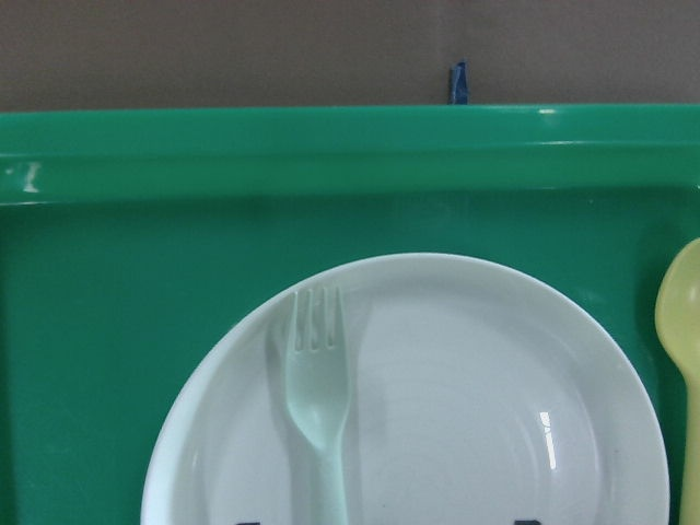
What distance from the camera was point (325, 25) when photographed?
0.606 feet

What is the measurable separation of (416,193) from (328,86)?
0.166ft

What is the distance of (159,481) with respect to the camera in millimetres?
165

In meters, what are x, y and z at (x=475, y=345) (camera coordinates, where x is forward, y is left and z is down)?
(0.187, -0.046, 0.030)

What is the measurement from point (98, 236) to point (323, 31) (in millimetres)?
109

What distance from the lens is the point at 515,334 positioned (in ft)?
0.61

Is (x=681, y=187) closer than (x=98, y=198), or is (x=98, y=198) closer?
(x=98, y=198)

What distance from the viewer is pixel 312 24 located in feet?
0.60

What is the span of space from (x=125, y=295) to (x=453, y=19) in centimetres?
15.8

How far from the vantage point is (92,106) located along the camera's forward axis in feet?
0.58

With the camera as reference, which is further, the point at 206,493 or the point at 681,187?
the point at 681,187

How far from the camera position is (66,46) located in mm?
176

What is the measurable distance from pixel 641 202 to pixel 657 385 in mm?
73

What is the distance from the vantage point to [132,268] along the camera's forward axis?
0.18 metres

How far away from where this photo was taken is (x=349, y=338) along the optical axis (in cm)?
18.1

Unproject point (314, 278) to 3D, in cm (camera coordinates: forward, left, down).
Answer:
(16.4, 1.1, 0.4)

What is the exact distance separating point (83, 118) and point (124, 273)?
0.186 feet

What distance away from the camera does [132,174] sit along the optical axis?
0.17 m

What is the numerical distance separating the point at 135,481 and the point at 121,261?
0.263ft

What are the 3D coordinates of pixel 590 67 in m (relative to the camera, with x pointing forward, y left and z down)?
(0.197, -0.094, -0.077)
